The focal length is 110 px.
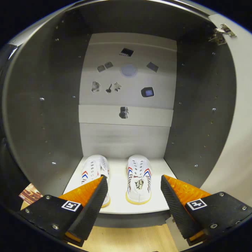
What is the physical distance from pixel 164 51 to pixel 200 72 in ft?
0.736

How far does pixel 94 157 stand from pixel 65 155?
10.2cm

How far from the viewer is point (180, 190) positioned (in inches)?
3.59

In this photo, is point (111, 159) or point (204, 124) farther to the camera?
point (111, 159)

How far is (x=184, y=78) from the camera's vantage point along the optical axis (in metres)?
0.297

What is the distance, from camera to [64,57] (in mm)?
212

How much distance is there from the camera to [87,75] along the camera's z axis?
0.357m

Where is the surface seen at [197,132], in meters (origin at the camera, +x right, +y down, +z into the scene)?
(0.173, 0.016, 0.240)

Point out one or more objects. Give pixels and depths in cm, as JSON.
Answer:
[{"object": "shoe cabinet", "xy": [55, 115], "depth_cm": 23.9}]

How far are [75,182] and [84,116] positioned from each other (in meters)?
0.252

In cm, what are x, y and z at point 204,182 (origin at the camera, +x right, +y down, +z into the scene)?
(16.4, 13.7, 17.2)

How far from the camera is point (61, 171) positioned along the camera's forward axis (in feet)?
0.810

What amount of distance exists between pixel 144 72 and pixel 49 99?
316 millimetres

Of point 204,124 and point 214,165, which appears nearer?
point 214,165

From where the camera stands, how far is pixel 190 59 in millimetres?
244

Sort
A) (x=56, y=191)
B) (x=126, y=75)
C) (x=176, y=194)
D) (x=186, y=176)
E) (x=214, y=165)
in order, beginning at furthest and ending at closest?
(x=126, y=75)
(x=186, y=176)
(x=56, y=191)
(x=214, y=165)
(x=176, y=194)

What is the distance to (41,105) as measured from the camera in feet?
0.589

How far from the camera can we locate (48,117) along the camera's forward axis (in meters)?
0.210
